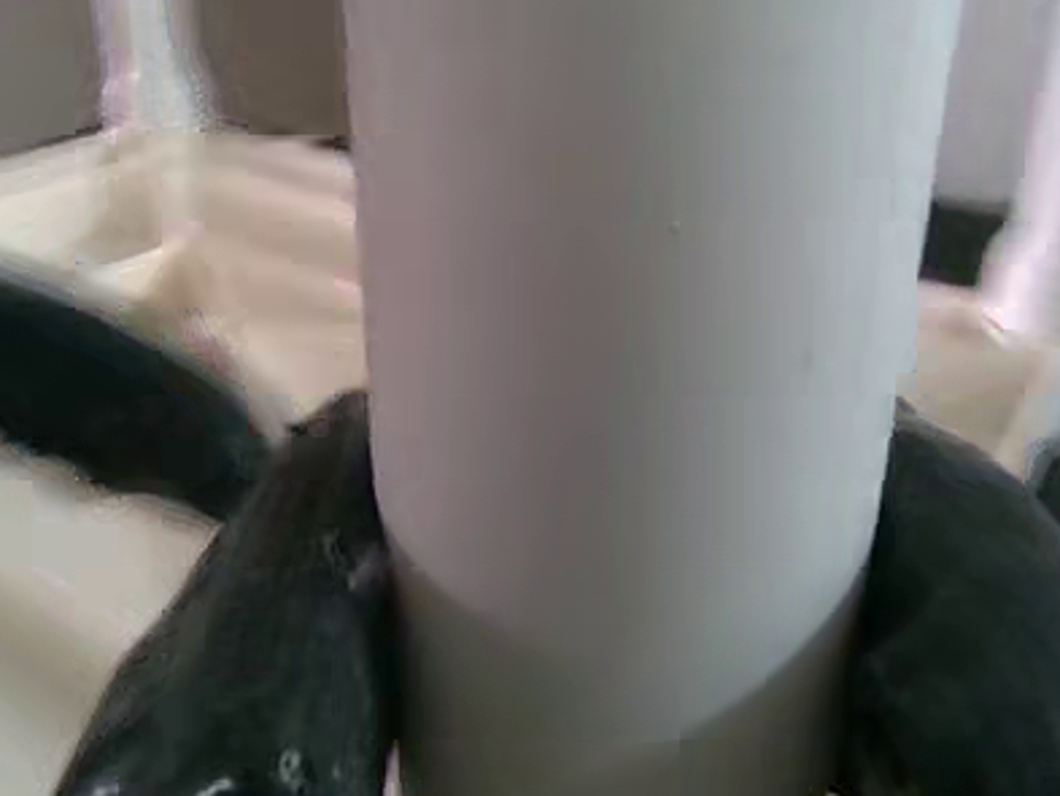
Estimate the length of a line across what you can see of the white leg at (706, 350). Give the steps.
Real size ≈ 3.3 cm
Edges: (370, 350), (910, 350)
Apparent size = 910 − 370 = 540 px
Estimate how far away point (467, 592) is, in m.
0.07
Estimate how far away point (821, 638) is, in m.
0.07
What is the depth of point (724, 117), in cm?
5.6
